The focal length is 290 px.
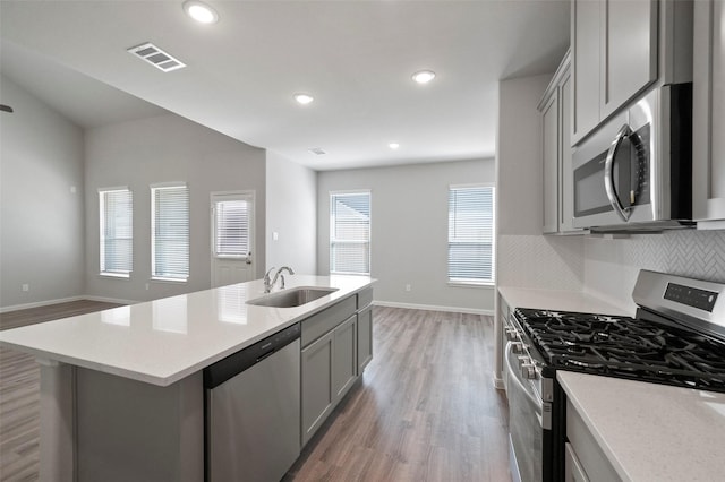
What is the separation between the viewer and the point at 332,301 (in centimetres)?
200

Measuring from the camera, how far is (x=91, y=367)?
1.03 meters

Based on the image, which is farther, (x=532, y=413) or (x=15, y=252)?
(x=15, y=252)

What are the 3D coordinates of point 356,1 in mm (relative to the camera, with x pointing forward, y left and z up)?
(1761, 37, 1437)

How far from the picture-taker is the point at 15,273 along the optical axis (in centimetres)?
515

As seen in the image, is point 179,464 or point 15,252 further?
point 15,252

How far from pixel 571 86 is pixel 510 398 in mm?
1756

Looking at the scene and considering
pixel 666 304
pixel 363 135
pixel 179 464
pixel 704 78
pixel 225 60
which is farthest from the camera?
pixel 363 135

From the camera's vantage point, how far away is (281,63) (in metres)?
2.42

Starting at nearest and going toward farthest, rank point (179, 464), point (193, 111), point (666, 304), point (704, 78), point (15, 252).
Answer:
point (704, 78) < point (179, 464) < point (666, 304) < point (193, 111) < point (15, 252)

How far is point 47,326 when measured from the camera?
1.39 m

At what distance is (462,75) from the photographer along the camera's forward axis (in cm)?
255

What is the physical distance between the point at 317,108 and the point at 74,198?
614 cm

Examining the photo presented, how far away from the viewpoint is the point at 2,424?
2.07 metres

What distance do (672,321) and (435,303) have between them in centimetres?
427

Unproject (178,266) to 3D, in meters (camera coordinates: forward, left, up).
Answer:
(5.50, 3.45, -0.48)

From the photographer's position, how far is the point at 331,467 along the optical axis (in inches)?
67.9

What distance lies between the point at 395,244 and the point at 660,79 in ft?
16.1

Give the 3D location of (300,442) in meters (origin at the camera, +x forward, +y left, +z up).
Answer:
(1.69, 0.36, -1.16)

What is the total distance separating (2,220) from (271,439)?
6857mm

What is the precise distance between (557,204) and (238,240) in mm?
4589

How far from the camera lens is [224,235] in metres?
5.11

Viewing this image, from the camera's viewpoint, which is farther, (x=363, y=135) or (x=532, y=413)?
(x=363, y=135)
